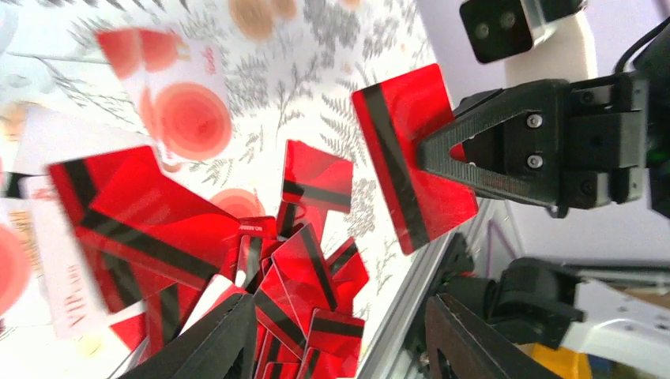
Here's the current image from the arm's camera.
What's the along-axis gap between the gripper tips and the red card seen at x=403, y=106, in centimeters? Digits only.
9.8
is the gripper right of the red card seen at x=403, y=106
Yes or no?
no
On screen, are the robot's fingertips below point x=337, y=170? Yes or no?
yes
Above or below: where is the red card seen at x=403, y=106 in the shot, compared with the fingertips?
above
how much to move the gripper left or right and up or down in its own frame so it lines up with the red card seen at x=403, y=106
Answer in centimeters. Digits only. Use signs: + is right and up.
[3.0, 3.7]
